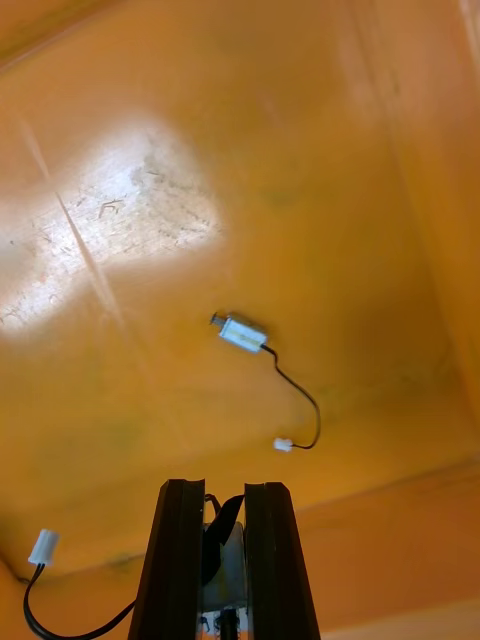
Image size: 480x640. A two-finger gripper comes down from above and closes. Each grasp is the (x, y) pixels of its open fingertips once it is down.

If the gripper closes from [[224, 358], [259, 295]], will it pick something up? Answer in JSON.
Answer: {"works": true}

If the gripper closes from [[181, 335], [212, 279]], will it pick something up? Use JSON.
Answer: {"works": false, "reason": "misses"}

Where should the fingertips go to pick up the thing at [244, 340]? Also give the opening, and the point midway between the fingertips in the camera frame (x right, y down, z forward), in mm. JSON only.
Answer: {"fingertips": [[231, 357], [258, 300]], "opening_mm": 33, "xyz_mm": [7, 10, 195]}

